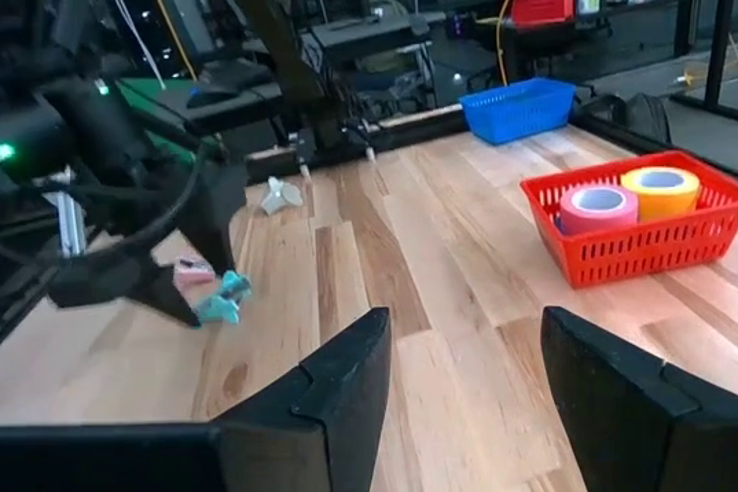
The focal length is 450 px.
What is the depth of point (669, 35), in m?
4.314
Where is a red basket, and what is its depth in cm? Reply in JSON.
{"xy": [683, 241], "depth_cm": 33.9}
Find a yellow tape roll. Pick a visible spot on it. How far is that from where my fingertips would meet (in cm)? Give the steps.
Where the fingertips would meet: at (471, 325), depth ≈ 10.9 cm
Yellow tape roll: at (664, 186), depth ≈ 37.3 cm
Forward = object depth − fingertip depth = 37.3 − 10.9 = 26.4 cm
Right of the fingertips ≈ 18.8 cm
Down from the fingertips ≈ -7.1 cm
Straight-line distance = √(forward² + right² + down²) = √(26.4² + 18.8² + (-7.1)²) = 33.2 cm
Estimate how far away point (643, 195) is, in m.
0.359
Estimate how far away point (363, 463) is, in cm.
8.0
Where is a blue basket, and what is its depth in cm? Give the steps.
Pixel: (524, 109)
Edges: (469, 123), (572, 97)
Size in pixels = √((572 − 469)² + (123 − 97)²) = 106 px
Physical size ≈ 16.0 cm
Distance from the camera = focal length × physical size / size in pixels = 450 × 16.0 / 106 = 67.9 cm
